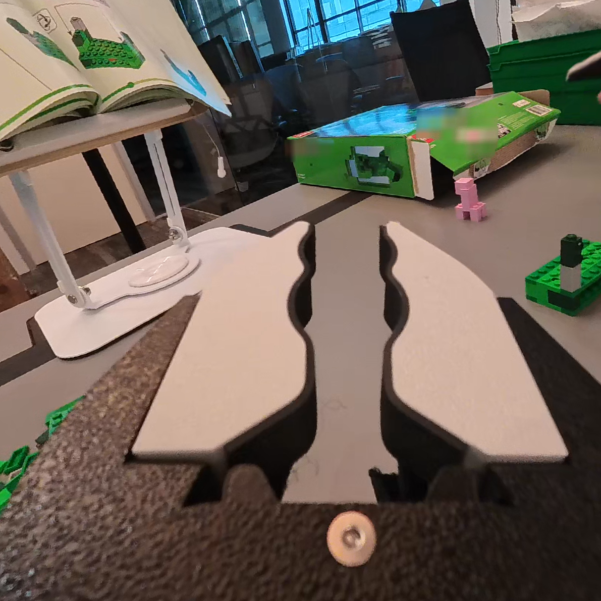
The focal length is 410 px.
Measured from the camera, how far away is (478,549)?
1.97 inches

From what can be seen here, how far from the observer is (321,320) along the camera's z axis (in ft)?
1.007

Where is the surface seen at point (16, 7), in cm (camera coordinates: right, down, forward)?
(-19.5, -20.9, 29.0)

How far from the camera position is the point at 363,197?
0.519m

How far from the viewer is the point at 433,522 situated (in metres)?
0.053

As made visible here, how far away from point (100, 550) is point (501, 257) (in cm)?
31.7

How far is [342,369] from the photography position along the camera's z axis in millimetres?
254

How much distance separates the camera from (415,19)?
125.5cm

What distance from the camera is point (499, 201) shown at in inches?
15.44

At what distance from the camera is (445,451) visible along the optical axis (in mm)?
67

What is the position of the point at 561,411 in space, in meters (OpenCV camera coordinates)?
(0.045, 0.018, 0.067)

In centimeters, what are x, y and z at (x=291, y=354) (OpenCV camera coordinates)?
(-0.1, 1.0, 8.2)

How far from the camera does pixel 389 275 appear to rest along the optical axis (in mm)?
100
